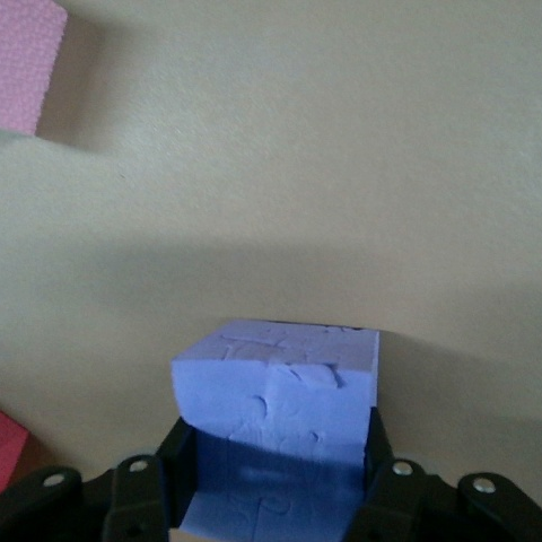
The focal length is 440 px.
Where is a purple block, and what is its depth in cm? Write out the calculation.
Location: (277, 398)
Edges: (197, 428), (366, 436)
Apparent span = sqrt((366 - 197)^2 + (436 - 428)^2) = 169 px
Actual span ≈ 5.2 cm
Distance = focal length * actual span / apparent span = 440 * 5.2 / 169 = 13.5 cm
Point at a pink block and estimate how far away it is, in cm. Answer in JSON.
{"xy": [1, 42], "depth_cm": 17.2}
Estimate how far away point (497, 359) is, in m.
0.177
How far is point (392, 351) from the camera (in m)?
0.186
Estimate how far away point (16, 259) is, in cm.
22.1
